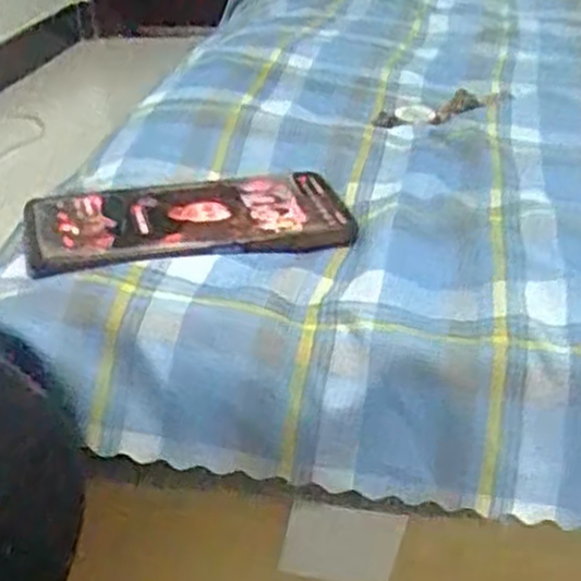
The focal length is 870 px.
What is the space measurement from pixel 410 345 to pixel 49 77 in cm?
194.1

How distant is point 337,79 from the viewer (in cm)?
66.5

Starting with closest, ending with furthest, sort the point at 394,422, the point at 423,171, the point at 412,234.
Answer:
the point at 394,422, the point at 412,234, the point at 423,171

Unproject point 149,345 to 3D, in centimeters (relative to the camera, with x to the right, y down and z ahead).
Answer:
(-6.0, 2.4, 37.5)

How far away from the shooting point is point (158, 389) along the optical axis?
374 millimetres

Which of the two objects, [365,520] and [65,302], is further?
[365,520]

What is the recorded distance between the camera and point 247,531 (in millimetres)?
503

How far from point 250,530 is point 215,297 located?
0.175 m

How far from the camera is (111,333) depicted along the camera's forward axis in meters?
0.379

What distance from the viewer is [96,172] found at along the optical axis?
515 millimetres

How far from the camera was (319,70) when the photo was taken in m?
0.682

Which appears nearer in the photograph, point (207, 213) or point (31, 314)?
point (31, 314)

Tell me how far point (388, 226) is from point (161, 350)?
14.5cm

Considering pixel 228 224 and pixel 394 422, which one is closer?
pixel 394 422

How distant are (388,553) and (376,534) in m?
0.014

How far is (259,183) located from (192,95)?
143mm

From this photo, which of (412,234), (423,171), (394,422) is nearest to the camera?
(394,422)

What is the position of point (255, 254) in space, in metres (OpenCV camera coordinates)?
(-0.017, -0.018, 0.433)

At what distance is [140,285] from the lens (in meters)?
0.399

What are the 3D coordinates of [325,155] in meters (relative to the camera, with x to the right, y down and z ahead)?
(0.021, -0.080, 0.526)

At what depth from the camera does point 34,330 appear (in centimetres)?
37.9

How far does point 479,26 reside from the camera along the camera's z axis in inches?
33.11

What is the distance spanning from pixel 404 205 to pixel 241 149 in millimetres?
118
